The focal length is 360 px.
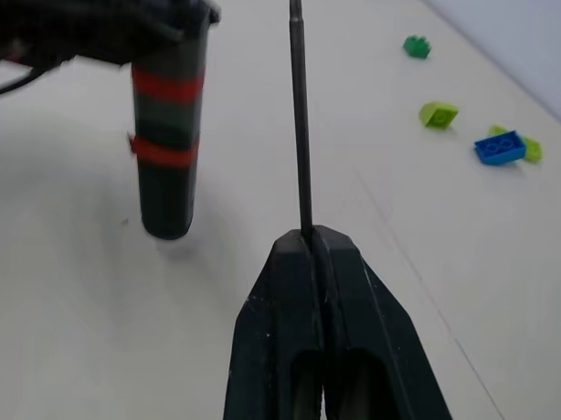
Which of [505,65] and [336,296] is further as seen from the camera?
[505,65]

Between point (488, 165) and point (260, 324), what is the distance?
0.456m

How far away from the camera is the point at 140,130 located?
0.512 feet

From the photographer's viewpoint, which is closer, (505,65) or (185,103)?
(185,103)

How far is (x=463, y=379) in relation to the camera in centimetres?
26.9

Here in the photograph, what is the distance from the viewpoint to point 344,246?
0.255ft

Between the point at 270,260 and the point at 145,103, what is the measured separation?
9.7 cm

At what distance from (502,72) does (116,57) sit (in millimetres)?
682

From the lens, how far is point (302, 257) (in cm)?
7.6

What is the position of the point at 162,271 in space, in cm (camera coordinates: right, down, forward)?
(-8.6, 4.5, 25.9)

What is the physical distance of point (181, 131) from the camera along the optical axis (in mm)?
156

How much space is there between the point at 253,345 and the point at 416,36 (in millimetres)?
643

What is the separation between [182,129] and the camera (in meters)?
0.155

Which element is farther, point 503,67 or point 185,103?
point 503,67

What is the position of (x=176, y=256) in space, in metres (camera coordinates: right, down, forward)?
(-0.078, 0.035, 0.269)

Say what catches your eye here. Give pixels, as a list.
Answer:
- straight rod (300, 115)

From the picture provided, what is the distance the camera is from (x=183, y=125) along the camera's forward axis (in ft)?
0.506

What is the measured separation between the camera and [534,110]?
0.555m
